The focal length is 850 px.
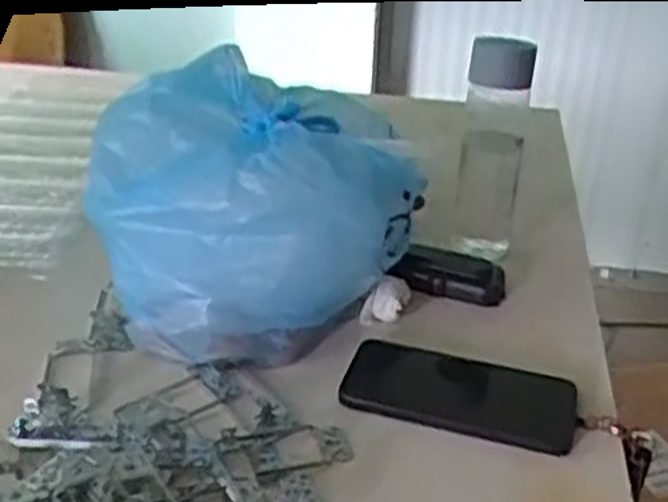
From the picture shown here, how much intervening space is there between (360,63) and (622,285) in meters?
0.853

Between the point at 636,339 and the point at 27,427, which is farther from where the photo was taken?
the point at 636,339

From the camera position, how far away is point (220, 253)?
634mm

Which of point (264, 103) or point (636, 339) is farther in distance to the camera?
point (636, 339)

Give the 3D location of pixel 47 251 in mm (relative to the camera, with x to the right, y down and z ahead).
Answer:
(-235, 1, 698)

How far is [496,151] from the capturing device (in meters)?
0.760

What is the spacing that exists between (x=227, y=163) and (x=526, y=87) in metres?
0.285

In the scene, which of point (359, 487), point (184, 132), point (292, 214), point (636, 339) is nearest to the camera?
point (359, 487)

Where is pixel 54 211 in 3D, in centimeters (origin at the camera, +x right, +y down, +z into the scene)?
(-24.8, -3.5, 75.4)

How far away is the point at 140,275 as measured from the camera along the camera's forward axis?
64.1 cm

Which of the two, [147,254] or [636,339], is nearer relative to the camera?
[147,254]

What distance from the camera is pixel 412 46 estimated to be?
2.035 m

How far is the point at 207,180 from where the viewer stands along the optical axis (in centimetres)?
63.6

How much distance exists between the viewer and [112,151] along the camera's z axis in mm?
675

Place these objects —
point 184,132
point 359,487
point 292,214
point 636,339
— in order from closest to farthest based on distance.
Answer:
point 359,487, point 292,214, point 184,132, point 636,339

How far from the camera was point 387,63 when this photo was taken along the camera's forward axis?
2143mm

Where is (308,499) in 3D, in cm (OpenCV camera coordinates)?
(-1.6, 15.4, 52.7)

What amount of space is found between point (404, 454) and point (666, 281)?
69.81 inches

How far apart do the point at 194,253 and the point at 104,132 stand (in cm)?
13.6

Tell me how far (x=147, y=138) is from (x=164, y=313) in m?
0.145

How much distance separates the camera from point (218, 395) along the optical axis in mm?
619

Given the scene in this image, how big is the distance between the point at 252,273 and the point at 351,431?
0.138m

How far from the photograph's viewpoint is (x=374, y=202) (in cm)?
68.3
